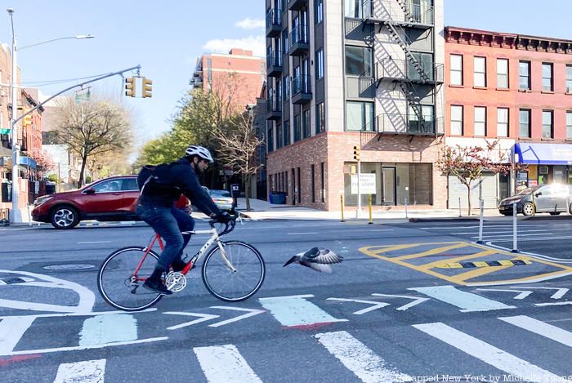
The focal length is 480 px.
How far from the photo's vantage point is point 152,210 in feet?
18.1

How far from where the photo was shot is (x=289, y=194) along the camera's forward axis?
37.4 metres

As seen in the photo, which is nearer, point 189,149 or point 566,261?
point 189,149

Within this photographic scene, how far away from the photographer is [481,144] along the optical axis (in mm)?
31562

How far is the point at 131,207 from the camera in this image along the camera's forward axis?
55.2 ft

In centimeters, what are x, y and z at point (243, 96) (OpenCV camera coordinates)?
(-490, -1103, 5550)

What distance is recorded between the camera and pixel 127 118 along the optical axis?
50.3 m

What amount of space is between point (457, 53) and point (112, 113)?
33.7 m

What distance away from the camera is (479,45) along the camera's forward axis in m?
31.5

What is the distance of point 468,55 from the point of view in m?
31.4

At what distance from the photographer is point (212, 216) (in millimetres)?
5629

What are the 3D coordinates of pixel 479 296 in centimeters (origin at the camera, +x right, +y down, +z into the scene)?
(262, 142, 647)

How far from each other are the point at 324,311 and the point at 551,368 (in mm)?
2457

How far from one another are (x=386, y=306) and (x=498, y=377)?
7.20ft

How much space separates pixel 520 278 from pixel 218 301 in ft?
16.3

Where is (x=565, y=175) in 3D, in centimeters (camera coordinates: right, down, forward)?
(1959, -109, 3338)

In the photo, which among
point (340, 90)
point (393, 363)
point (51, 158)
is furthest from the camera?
point (51, 158)

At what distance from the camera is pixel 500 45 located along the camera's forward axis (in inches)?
1256

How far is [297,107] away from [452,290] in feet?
96.1

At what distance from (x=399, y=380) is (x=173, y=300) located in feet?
11.4

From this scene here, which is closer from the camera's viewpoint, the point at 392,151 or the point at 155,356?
the point at 155,356

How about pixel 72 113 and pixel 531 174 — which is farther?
pixel 72 113

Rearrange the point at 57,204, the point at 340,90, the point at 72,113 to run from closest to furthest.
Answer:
the point at 57,204, the point at 340,90, the point at 72,113
